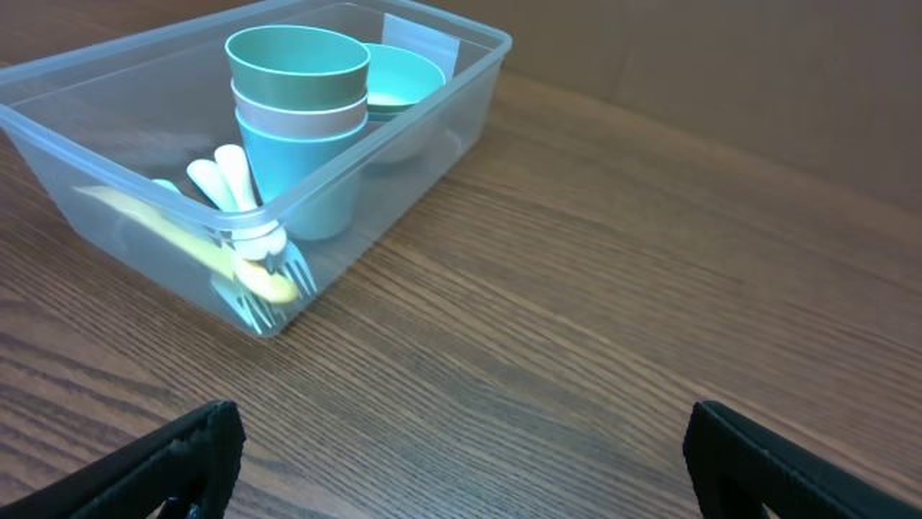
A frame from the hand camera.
Prompt: From the fingertips, how far forward (along the gripper axis) is the white spoon at pixel [232, 160]? I need it in mm.
Response: Roughly 281mm

Prompt: From the fingertips, how far forward (along the gripper axis) is the container at pixel [117, 108]? I need it in mm.
Response: Roughly 234mm

Prompt: From the fingertips, how far forward (along the gripper axis) is the small teal cup at pixel [285, 159]? I need it in mm.
Response: Roughly 189mm

Prompt: Looking at the gripper, is the container at pixel [117, 108] off to its left or its right?
Response: Left

Prompt: Can you see if the white spoon at pixel [232, 160] is left of the fingertips?
Response: Yes

